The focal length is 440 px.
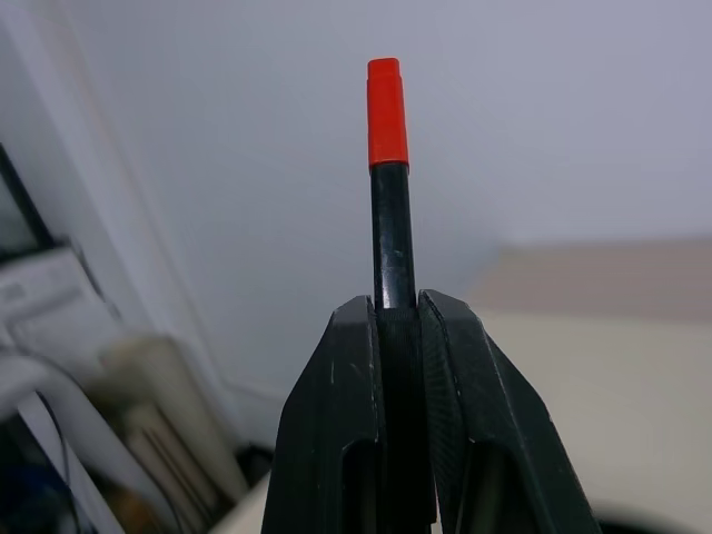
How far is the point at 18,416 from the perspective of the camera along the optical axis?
33.95 inches

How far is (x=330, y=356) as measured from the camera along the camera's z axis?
73 millimetres

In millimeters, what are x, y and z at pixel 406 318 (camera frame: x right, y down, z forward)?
(10, 10, 87)

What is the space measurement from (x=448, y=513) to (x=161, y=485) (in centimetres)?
115.2

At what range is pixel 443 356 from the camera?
70 mm

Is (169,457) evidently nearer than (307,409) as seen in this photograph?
No

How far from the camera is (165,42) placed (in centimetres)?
81.5

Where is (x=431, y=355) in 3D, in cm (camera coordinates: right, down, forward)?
(1.3, 1.5, 7.7)

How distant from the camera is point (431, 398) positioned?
73 mm

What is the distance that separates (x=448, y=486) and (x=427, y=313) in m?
0.031

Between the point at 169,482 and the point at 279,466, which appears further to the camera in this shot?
the point at 169,482

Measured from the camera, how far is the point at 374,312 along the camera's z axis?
91 mm

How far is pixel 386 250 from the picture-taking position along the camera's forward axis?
10.1 cm

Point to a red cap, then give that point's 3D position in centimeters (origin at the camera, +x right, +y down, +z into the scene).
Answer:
(387, 116), at (0.8, -4.0, 11.5)

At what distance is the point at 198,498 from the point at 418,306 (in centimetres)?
121.1

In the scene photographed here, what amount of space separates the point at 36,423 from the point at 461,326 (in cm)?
105.8

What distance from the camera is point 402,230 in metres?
0.104

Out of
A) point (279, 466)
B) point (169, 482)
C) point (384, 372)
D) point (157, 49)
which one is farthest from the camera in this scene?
point (169, 482)
